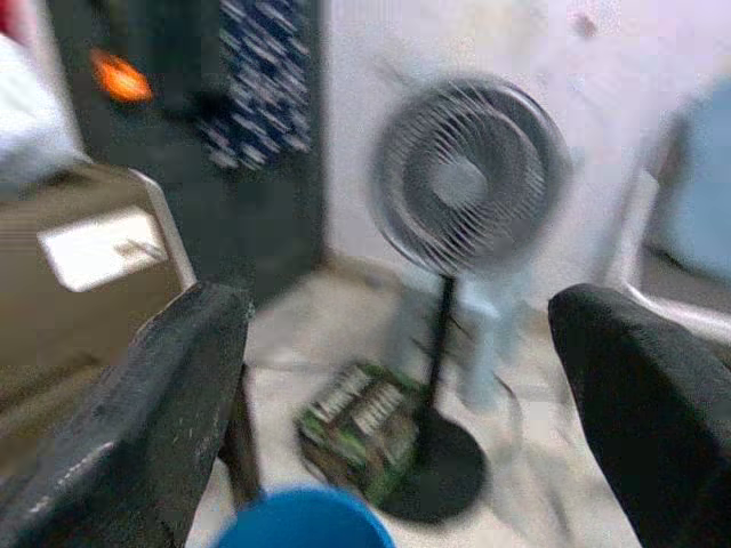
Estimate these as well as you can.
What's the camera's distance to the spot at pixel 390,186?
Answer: 622 millimeters
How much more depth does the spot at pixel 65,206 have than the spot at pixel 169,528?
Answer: 334 millimeters
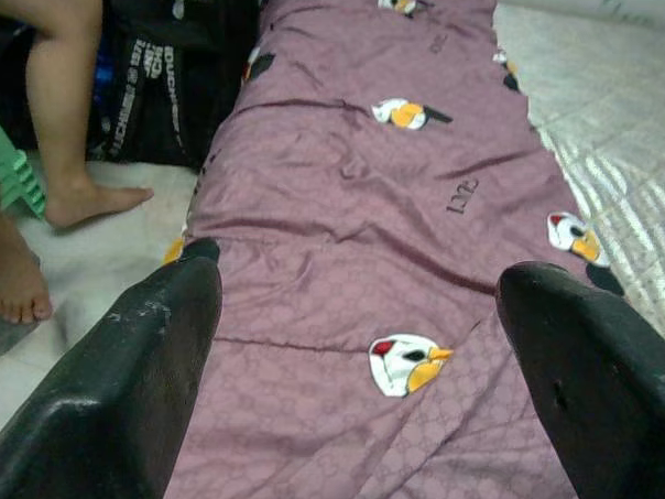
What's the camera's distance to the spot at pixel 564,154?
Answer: 732 millimeters
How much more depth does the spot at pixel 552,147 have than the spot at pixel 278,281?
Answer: 296 millimeters
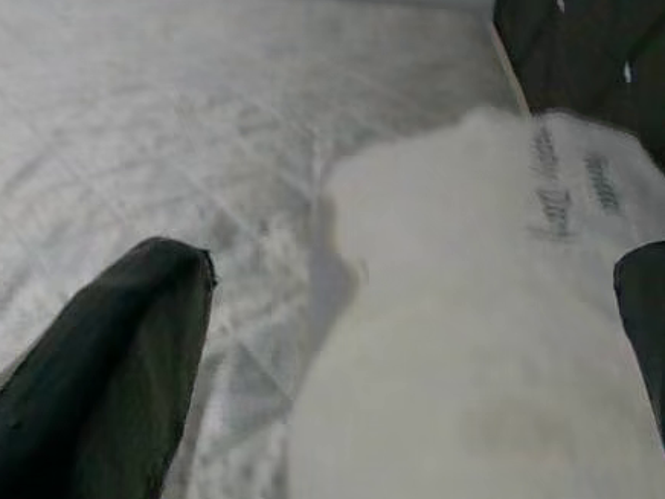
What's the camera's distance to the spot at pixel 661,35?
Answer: 538 millimeters
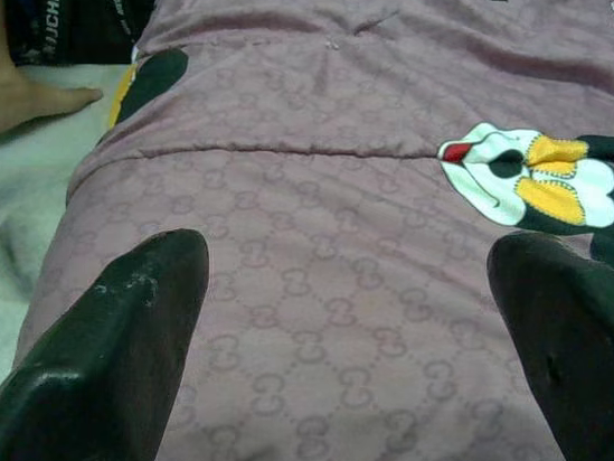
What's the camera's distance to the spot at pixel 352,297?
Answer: 200 millimeters
